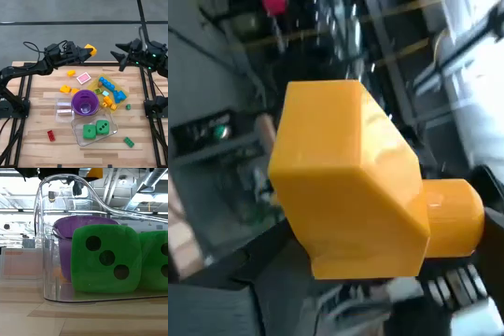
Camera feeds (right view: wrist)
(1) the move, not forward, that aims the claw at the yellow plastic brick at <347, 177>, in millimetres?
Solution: left 15, up 31
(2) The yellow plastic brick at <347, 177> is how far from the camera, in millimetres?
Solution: 68
